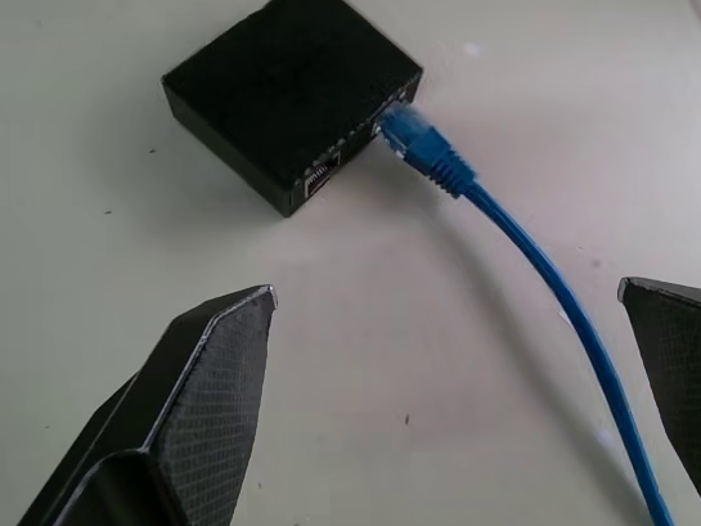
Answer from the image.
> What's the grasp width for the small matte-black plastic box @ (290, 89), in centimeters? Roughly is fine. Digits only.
6
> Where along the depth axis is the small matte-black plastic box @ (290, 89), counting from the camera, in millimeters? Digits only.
139
